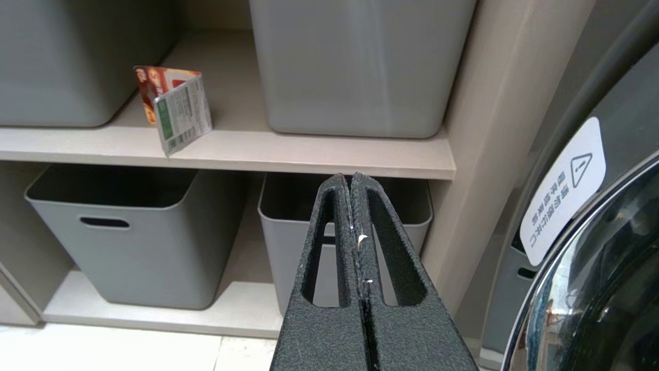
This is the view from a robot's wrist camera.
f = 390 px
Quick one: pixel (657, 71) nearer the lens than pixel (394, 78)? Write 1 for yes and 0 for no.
1

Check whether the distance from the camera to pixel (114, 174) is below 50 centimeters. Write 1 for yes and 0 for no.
0

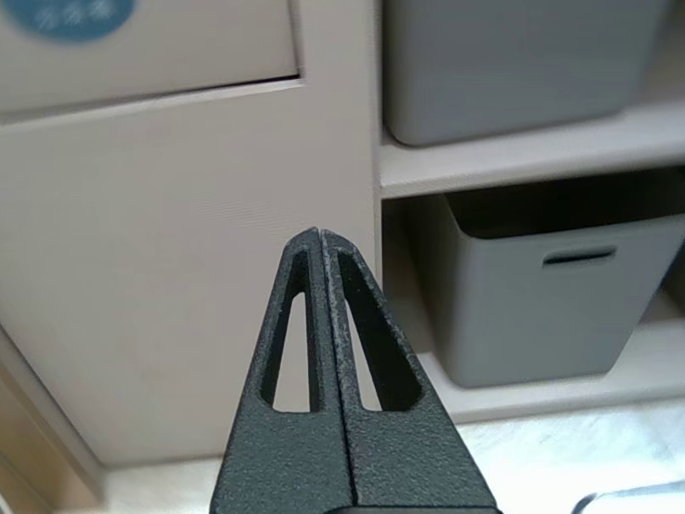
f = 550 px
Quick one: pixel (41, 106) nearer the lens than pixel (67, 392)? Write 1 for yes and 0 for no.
1

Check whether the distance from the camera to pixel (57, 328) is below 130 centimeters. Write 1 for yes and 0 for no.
1

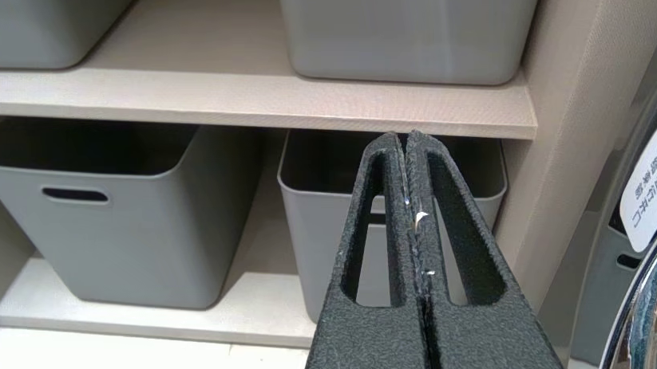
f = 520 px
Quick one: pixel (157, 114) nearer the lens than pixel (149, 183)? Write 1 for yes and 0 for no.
1

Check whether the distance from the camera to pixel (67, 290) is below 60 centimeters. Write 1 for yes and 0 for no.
0

